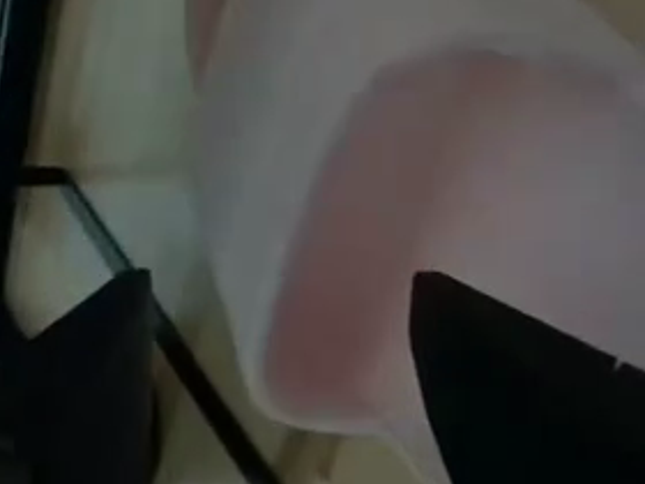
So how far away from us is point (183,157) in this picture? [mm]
Around 269 mm
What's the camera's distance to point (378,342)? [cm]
Around 19.0 cm
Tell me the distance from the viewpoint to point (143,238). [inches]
Around 11.6 in
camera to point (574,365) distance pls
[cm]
Around 8.0 cm
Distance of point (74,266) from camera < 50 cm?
Yes
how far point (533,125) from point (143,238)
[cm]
Around 17.9 cm
